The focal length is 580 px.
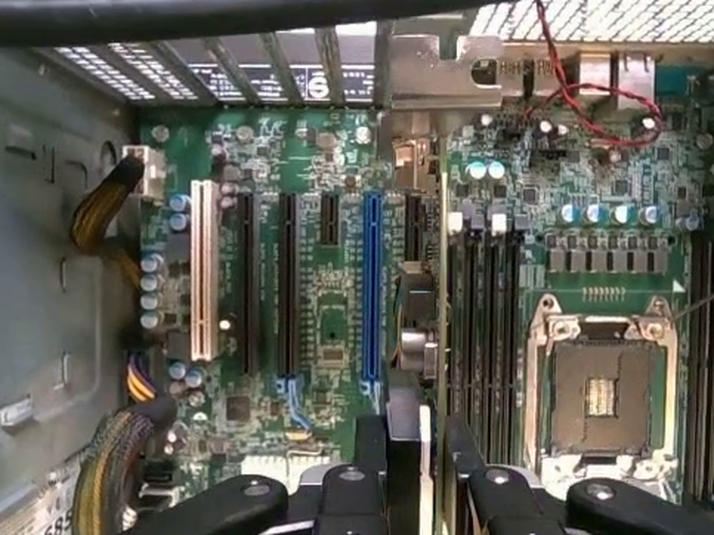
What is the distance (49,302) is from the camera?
22.6 cm

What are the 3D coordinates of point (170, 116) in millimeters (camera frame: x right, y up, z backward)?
(-92, 75, -291)

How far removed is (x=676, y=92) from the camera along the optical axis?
282 mm

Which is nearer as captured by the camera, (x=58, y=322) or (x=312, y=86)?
(x=58, y=322)

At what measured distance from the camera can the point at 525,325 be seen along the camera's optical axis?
0.288m

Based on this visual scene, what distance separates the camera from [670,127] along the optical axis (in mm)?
286

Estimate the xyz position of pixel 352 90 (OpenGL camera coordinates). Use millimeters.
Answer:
(-2, 80, -265)

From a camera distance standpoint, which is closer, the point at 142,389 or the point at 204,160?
the point at 142,389

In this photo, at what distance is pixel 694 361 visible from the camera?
285 mm

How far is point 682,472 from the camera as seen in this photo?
0.947ft

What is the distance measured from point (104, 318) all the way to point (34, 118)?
9.5 centimetres

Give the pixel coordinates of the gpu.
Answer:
(411, 348)

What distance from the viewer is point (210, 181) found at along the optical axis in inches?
10.94

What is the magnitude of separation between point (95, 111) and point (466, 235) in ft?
0.590

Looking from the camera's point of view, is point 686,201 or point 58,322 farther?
point 686,201

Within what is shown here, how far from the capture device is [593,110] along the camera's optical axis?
281mm

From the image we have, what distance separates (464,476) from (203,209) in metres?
0.201

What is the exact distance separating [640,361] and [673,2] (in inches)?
6.50

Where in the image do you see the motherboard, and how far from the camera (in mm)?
(325, 348), 290 mm
